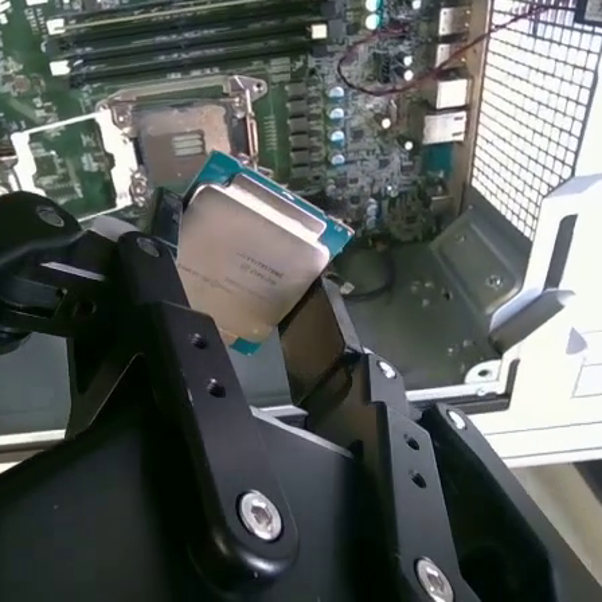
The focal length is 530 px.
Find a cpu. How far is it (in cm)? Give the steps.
Position in the image: (246, 264)
Edge pixels: (186, 198), (301, 296)
Size in the image = √((301 - 186)² + (296 - 198)²) = 151 px
Actual size ≈ 4.2 cm
Distance from the camera = focal length × actual size / size in the image = 530 × 4.2 / 151 = 14.7 cm
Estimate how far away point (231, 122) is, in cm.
32.3
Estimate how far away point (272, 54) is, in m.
0.304
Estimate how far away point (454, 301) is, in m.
0.285
